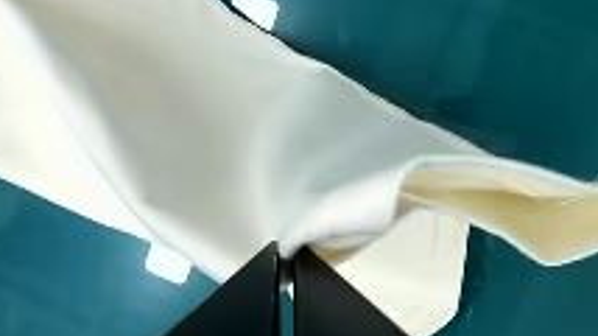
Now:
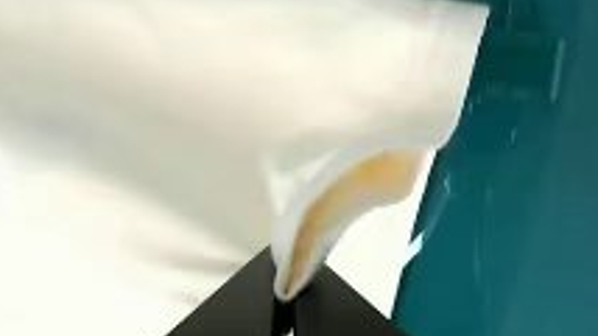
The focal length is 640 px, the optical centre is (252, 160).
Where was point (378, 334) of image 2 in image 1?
on the gripper
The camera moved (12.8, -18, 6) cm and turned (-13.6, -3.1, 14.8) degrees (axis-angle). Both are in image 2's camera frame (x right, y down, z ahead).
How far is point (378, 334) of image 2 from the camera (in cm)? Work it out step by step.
In image 1: it moves with the camera, so can't triangulate
Estimated depth: about 11.5 cm
